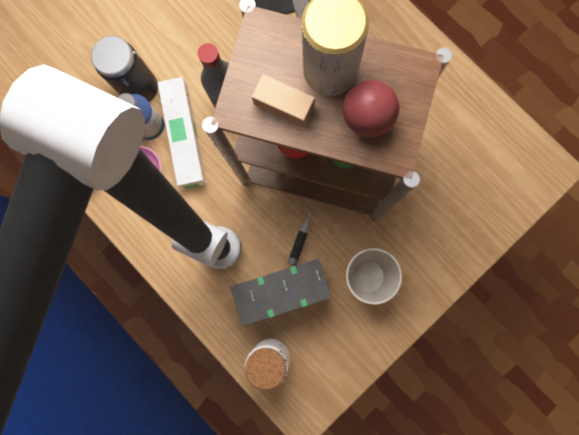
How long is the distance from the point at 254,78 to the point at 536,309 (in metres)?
1.349

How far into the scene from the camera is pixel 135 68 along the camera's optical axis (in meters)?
0.879

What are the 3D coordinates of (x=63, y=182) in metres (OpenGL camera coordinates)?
(-0.136, 0.021, -0.318)

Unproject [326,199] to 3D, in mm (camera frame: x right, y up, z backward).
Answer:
(67, 32, -954)

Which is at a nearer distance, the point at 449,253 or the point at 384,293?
the point at 384,293

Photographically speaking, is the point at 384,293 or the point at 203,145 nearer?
the point at 384,293

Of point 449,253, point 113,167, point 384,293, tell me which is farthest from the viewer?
point 449,253

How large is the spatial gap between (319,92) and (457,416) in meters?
1.312

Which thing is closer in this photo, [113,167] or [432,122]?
[113,167]

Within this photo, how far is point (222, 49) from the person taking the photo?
1.009 meters

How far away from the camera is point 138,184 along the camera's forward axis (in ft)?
1.331

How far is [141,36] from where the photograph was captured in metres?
1.019

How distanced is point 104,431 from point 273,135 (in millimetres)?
812

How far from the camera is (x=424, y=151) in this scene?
0.969 m

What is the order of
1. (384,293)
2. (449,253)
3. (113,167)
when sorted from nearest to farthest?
(113,167), (384,293), (449,253)

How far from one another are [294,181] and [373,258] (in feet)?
0.657

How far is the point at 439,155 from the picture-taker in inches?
38.07

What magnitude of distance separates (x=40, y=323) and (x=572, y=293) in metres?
1.645

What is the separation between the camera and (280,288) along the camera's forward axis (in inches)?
33.13

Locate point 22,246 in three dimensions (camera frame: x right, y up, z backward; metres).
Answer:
(-0.164, -0.018, -0.324)

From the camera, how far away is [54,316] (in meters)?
1.326

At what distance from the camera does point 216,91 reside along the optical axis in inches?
33.35

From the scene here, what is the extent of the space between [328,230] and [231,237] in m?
0.178
